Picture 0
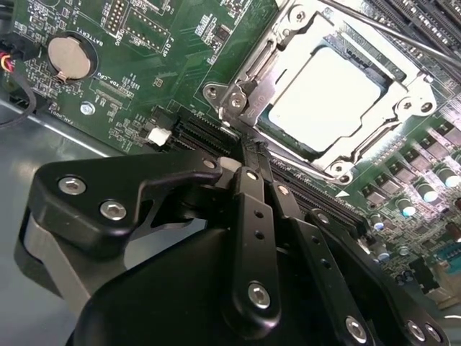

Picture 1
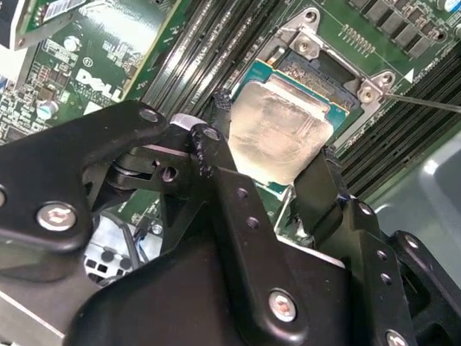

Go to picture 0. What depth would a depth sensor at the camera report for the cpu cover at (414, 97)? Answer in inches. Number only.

5.4

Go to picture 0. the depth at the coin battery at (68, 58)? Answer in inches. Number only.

5.3

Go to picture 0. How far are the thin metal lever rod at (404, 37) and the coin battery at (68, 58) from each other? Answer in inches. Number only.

6.1

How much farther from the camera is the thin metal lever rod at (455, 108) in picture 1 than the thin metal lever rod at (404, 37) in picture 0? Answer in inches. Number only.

2.4

